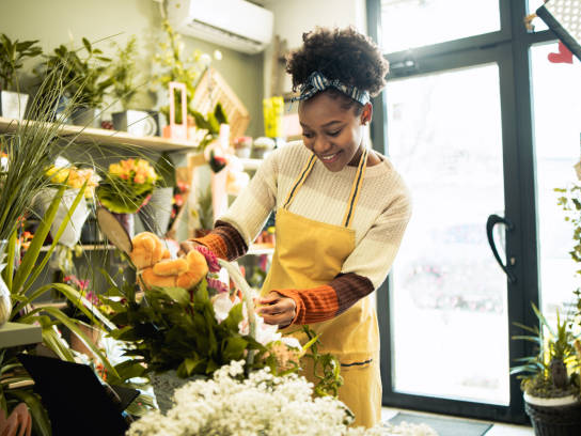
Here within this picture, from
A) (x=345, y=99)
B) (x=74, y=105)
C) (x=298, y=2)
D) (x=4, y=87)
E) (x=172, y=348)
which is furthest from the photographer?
(x=298, y=2)

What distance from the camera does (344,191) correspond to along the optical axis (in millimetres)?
1488

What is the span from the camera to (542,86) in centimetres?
318

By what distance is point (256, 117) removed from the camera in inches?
167

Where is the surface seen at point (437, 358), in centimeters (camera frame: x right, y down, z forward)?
(95, 91, 357)

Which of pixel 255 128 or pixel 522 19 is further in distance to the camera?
pixel 255 128

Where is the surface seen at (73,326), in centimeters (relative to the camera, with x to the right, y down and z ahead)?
(-44, 22, 110)

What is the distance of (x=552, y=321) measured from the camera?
3124 mm

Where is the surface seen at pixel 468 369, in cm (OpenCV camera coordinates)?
(111, 94, 345)

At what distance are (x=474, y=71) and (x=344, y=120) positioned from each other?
2.39m

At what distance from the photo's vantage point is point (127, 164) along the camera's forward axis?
2.66 meters

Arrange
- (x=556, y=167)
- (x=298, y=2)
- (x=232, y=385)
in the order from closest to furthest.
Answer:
(x=232, y=385)
(x=556, y=167)
(x=298, y=2)

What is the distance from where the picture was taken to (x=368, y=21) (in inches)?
148

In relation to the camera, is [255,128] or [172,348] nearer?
[172,348]

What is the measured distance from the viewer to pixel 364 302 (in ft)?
5.00

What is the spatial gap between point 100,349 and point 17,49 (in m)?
1.84

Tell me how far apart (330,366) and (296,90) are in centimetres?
77

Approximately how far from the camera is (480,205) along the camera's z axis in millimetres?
3385

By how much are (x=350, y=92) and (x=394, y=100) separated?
2.51 metres

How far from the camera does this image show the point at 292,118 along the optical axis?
3831 millimetres

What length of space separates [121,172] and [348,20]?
1946 mm

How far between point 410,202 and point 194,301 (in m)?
0.74

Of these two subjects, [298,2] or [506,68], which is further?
[298,2]
